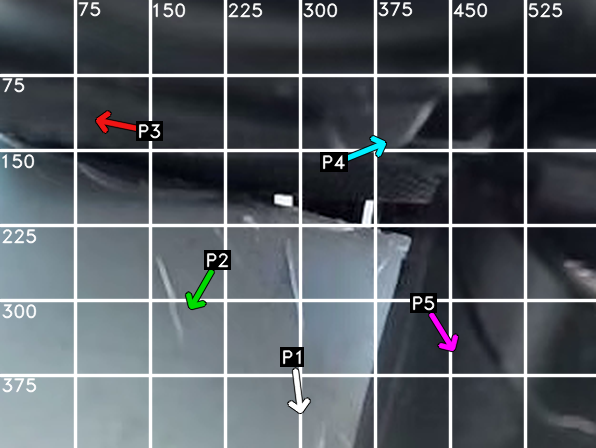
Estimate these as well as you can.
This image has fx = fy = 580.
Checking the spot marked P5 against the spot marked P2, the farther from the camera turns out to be the spot marked P2.
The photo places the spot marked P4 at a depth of 67 millimeters.
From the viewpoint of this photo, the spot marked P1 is 83 millimeters away.
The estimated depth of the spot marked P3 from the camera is 71 millimeters.
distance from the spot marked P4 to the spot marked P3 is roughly 33 millimeters
